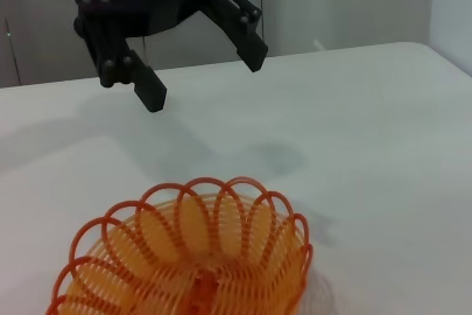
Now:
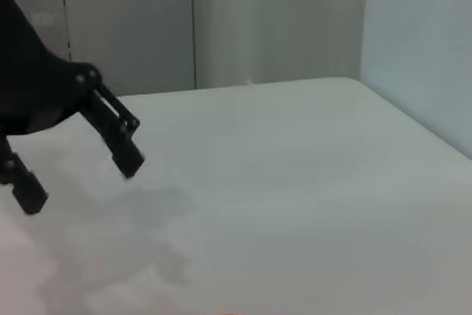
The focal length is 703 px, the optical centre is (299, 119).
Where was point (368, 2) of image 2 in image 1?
out of view
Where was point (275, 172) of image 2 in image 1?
[336, 148]
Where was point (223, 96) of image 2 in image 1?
[284, 65]
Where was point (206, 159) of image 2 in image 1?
[265, 134]
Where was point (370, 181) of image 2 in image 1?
[437, 158]
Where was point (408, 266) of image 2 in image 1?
out of view
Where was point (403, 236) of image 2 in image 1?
out of view
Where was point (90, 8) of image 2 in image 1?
out of view
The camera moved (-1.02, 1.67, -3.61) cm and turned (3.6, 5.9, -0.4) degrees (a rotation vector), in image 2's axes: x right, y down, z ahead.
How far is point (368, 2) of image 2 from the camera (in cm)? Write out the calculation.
Match in image 1: out of view, so can't triangulate
Depth: about 92.7 cm
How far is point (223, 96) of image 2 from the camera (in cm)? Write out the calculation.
Match in image 1: (284, 65)
Lens distortion: small
With the camera's turn undone = (284, 65) rotated by (-3.6, -5.9, 0.4) degrees = (212, 109)
Parallax in y = 109 - 96 = 13 px
Pixels from centre = 109 - 119 = -10 px
Depth = (focal length * move down - pixels from centre * move ahead) / parallax = (703 * 1.67 - (-10) * (-3.61)) / 13 = (1174.01 - 36.1) / 13 = 1137.91 / 13 = 87.5 cm
